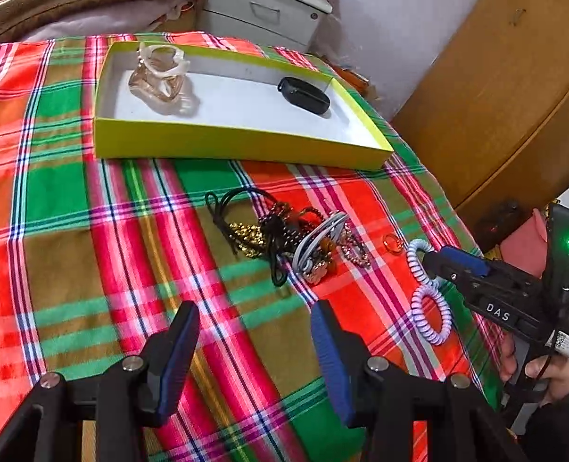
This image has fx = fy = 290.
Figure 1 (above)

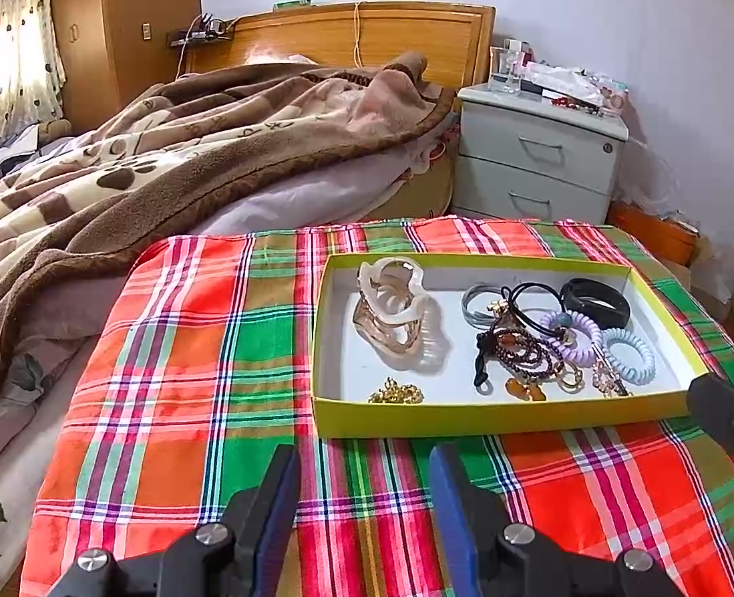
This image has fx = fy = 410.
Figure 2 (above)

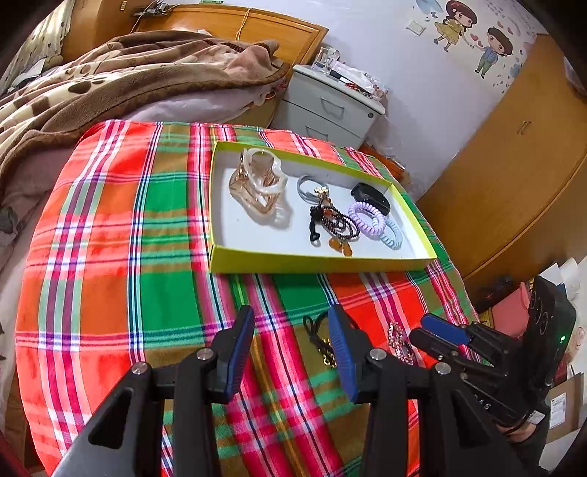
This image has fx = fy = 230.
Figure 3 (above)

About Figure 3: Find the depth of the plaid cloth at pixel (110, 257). about 13.7 cm
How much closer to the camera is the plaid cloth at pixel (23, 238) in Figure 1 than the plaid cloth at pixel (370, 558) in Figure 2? 5.4 cm
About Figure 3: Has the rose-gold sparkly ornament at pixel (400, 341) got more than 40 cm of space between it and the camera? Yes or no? no
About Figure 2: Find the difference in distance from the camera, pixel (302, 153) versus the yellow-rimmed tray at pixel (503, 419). about 42.9 cm
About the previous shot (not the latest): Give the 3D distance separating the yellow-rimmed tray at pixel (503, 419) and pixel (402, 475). about 6.5 cm
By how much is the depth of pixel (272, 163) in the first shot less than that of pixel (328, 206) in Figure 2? 41.2 cm
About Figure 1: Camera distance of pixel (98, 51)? about 23.0 cm
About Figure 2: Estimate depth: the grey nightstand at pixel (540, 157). about 85.6 cm
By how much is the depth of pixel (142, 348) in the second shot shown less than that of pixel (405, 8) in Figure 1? 70.1 cm
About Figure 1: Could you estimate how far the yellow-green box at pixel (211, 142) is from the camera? about 19.3 cm
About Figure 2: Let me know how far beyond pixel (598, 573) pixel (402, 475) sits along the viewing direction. about 14.4 cm
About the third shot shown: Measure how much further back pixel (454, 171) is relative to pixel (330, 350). about 85.6 cm
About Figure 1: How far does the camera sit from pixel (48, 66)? about 18.9 cm
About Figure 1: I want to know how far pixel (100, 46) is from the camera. about 23.9 cm
